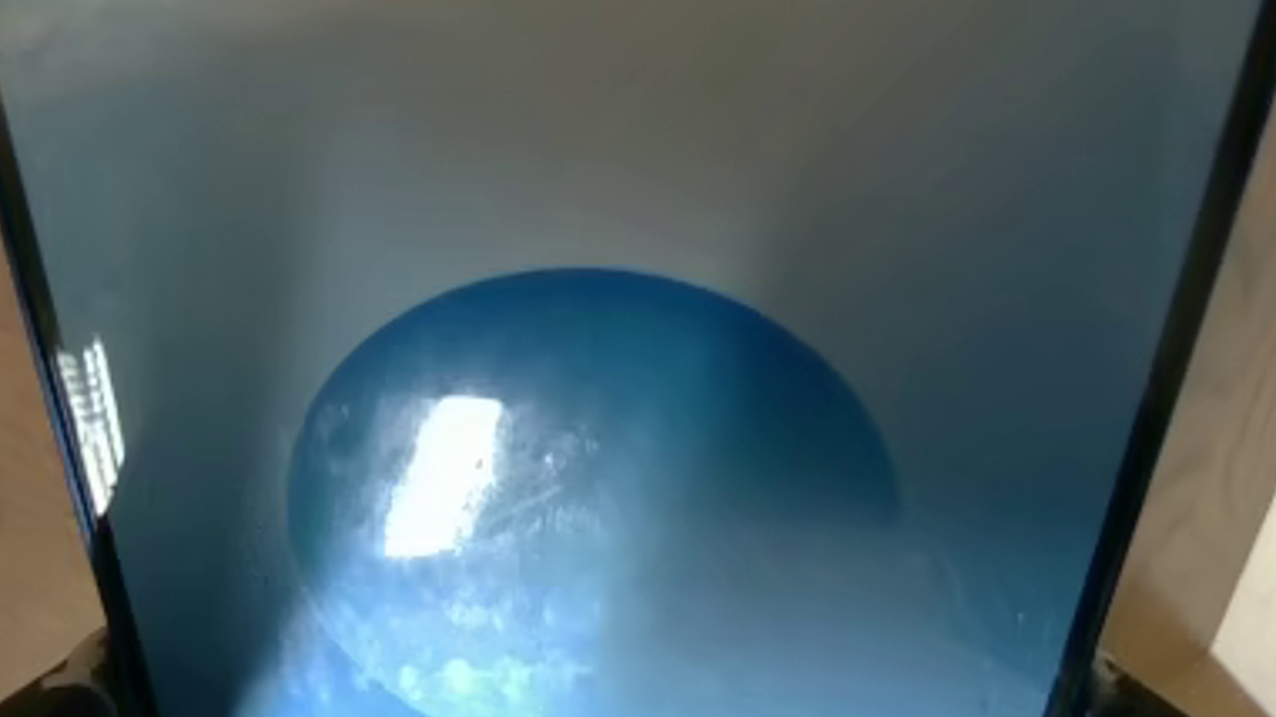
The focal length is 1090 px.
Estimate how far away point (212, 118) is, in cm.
6.7
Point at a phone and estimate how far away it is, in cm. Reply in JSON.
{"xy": [617, 132], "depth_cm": 6.7}
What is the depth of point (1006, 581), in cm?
8.0
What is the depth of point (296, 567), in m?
0.082
